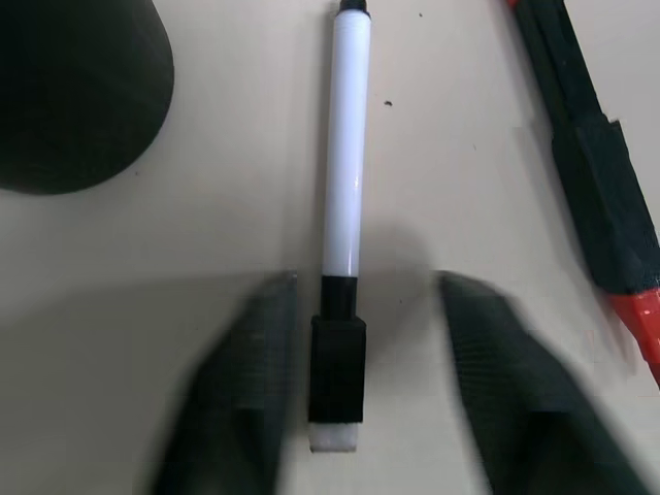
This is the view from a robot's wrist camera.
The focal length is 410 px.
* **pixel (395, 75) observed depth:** 0.113 m.
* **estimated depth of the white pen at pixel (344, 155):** 0.101 m.
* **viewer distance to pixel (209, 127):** 0.110 m.
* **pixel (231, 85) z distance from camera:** 0.111 m.
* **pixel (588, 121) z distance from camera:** 0.104 m.
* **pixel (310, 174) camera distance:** 0.110 m.
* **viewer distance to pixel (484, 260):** 0.111 m.
